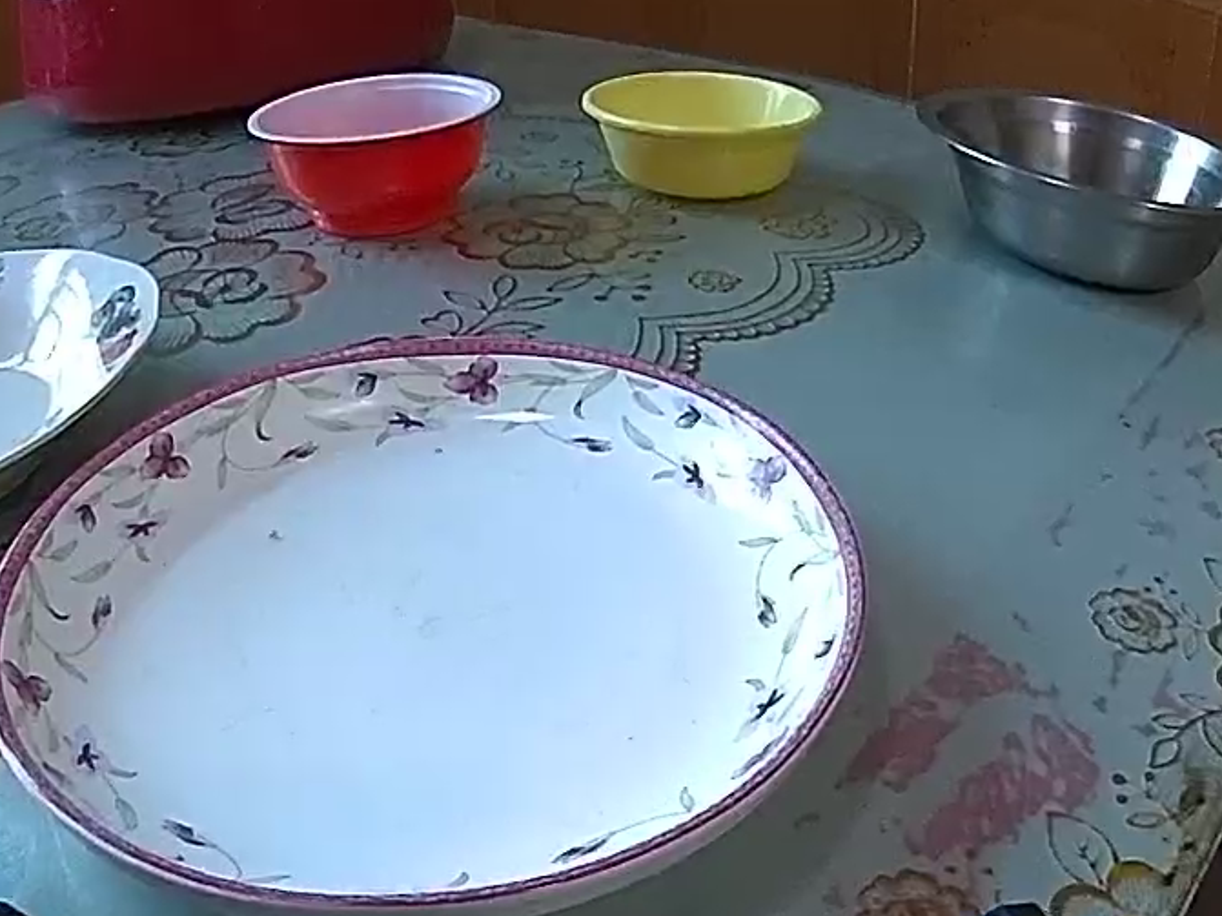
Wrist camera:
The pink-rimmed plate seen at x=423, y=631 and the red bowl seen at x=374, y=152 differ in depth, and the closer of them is the pink-rimmed plate.
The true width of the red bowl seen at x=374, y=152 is 3.8 inches.
